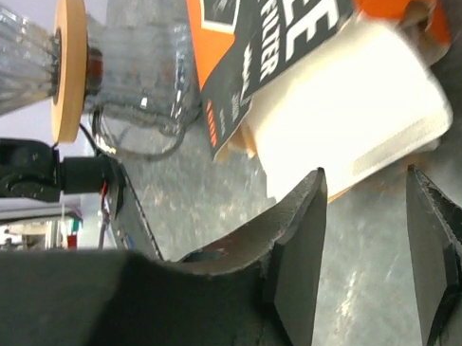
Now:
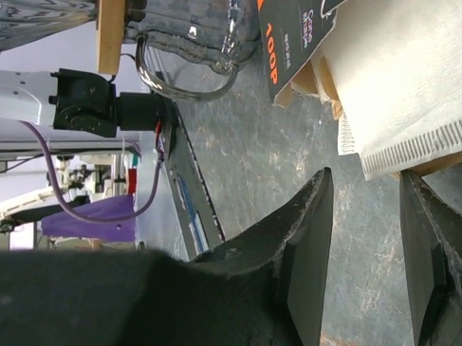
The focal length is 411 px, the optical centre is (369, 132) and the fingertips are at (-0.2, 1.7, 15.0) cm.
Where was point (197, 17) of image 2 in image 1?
[148, 89]
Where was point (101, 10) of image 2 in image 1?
[61, 89]
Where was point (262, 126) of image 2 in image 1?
[208, 180]
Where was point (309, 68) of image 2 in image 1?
[239, 133]
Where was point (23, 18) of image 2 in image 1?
out of view
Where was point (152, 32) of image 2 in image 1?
[107, 104]
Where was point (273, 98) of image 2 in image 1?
[213, 156]
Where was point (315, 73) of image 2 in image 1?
[244, 136]
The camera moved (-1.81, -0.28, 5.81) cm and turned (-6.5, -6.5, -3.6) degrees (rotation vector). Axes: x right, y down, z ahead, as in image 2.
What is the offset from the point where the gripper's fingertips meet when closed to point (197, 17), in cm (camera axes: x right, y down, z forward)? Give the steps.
In image 1: (148, 89)
Lens distortion: small
Corrected for the turn = (148, 89) rotated by (6.5, 6.5, 3.6) degrees = (206, 33)
Shift in y = 33 − 17 = 16 px
Pixels from centre = 33 − 132 = -99 px
Depth = (focal length × move down − pixels from centre × move ahead) ÷ shift = (411 × (-0.28) − (-99) × 5.81) ÷ 16 = (-115.08 − (-575.19)) ÷ 16 = 460.11 ÷ 16 = 28.8 cm
Right of the camera = (x − centre x) × depth ÷ focal length = (197 − 369) × 28.8 ÷ 411 = -12.1 cm
Down from the camera = (y − centre y) × depth ÷ focal length = (17 − 132) × 28.8 ÷ 411 = -8.1 cm
Offset = (right, down, depth) − fingertips = (-12.1, -8.1, 28.8) − (-0.2, 1.7, 15.0) = (-11.9, -9.8, 13.8) cm
Between the fingers? no
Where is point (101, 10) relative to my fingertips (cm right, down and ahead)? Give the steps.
In image 1: (61, 89)
Lens distortion: small
Corrected for the turn = (61, 89) rotated by (6.5, 6.5, 3.6) degrees = (128, 29)
Shift in x = 128 − 101 = 27 px
Pixels from centre = 128 − 369 = -241 px
Depth = (focal length × move right − pixels from centre × move ahead) ÷ shift = (411 × (-1.81) − (-241) × 5.81) ÷ 27 = (-743.91 − (-1400.21)) ÷ 27 = 656.3 ÷ 27 = 24.3 cm
Right of the camera ≈ -16.1 cm
Down from the camera ≈ -7.3 cm
Offset = (right, down, depth) − fingertips = (-16.1, -7.3, 24.3) − (-0.2, 1.7, 15.0) = (-15.9, -9.0, 9.3) cm
Between the fingers? no
